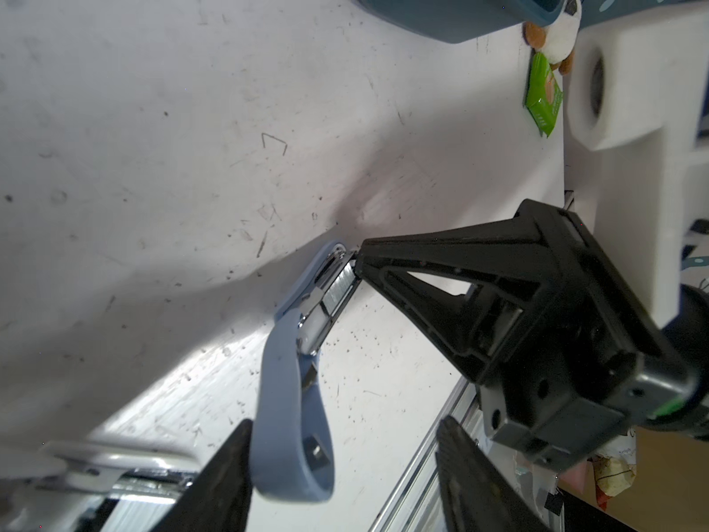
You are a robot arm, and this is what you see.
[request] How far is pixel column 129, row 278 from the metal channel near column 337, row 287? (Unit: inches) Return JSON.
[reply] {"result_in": 3.2}
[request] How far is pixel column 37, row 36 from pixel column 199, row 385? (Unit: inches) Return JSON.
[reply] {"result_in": 4.5}
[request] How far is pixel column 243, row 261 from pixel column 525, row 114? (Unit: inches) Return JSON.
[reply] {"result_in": 14.0}
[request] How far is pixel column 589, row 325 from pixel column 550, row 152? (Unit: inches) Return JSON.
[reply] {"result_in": 15.6}
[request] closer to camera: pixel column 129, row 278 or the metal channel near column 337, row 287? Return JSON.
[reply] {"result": "pixel column 129, row 278"}
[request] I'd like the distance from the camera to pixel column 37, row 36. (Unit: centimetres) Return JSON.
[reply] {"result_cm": 7.7}
